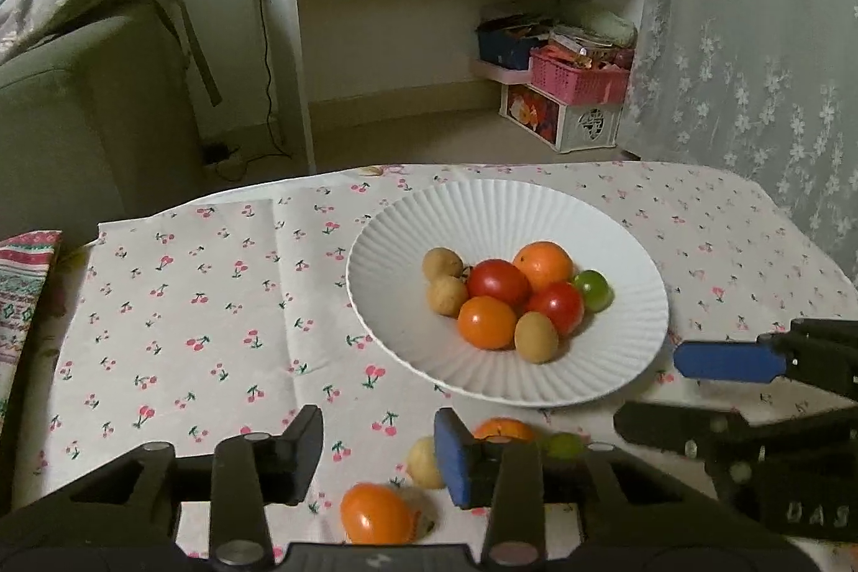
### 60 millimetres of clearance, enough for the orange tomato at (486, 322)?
yes

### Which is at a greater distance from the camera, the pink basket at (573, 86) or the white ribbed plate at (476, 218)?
the pink basket

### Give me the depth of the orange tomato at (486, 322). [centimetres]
around 25.8 centimetres

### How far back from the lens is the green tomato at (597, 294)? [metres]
around 0.271 metres

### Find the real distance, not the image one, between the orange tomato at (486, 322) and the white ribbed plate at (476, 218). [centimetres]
around 11.9 centimetres

